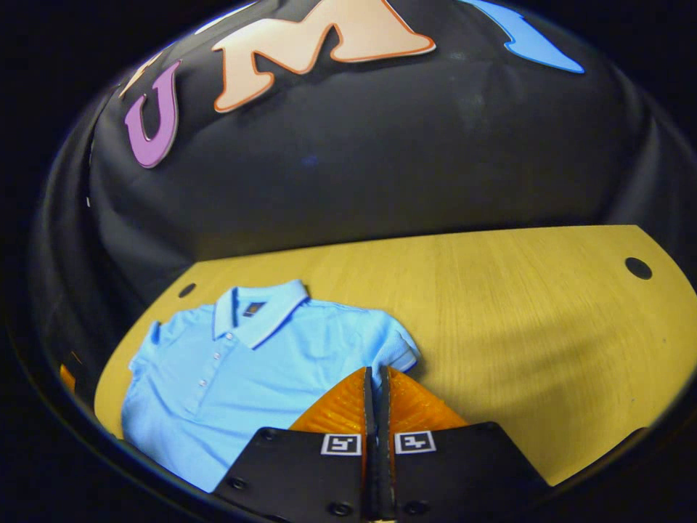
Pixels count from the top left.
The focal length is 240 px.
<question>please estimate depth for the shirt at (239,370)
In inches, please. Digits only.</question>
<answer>8.7</answer>
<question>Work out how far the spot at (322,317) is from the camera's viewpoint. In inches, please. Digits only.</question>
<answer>10.7</answer>
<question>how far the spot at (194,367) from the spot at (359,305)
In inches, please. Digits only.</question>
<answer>10.1</answer>
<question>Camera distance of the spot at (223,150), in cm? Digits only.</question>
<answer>33.7</answer>
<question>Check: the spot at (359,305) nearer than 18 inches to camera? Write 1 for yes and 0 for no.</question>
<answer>1</answer>
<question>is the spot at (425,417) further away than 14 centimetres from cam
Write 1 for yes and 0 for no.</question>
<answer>0</answer>
